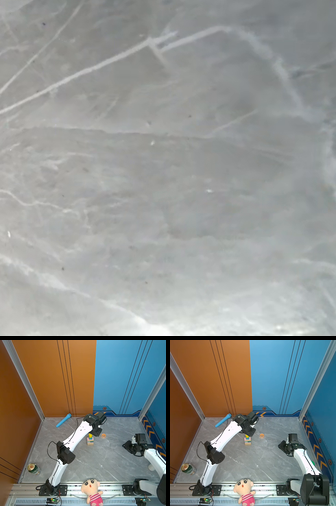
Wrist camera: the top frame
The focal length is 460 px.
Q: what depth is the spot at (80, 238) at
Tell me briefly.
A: Somewhere near 18.7 cm.
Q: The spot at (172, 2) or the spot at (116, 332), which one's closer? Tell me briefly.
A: The spot at (172, 2) is the nearer one.
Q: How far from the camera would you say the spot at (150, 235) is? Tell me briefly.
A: Roughly 18.3 cm from the viewpoint.
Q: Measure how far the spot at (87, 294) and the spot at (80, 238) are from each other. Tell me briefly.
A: Estimated: 2.1 cm.
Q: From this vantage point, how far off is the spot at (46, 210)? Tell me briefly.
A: It's about 18.6 cm away.
